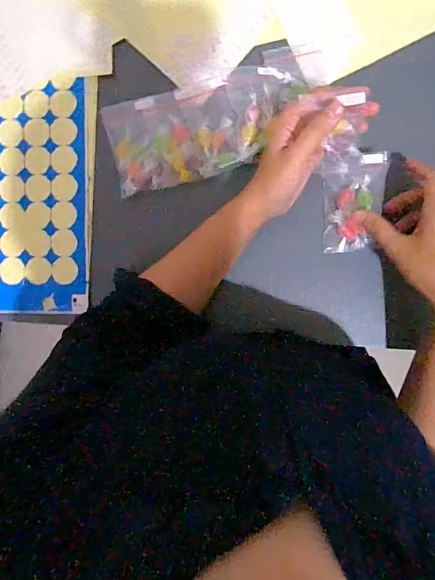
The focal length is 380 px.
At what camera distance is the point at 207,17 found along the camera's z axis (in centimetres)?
40.2

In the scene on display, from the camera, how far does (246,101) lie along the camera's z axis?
1.267ft

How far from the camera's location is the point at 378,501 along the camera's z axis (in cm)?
33.6

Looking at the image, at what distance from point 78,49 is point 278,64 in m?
0.21

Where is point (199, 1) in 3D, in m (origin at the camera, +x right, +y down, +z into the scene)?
(-0.019, -0.303, 0.403)

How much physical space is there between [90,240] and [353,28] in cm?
34.7

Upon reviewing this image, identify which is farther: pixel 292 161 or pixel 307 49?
pixel 307 49

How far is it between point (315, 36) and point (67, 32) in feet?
0.86

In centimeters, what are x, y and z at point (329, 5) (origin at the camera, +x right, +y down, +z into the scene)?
(11.4, -28.7, 38.7)

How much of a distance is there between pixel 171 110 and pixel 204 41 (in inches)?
3.22

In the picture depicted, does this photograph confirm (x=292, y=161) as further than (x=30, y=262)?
No

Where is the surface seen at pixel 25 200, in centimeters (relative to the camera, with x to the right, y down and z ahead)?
(-21.3, -9.9, 42.5)

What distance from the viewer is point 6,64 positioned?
41.5 cm

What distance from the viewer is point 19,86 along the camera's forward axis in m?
0.42

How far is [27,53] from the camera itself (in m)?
0.41

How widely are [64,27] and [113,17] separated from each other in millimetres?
53

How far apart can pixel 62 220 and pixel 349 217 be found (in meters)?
0.30

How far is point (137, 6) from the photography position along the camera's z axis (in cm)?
40.8

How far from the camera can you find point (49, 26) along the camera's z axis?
0.41 m

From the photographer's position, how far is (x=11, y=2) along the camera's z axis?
415mm

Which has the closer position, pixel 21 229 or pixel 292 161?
pixel 292 161
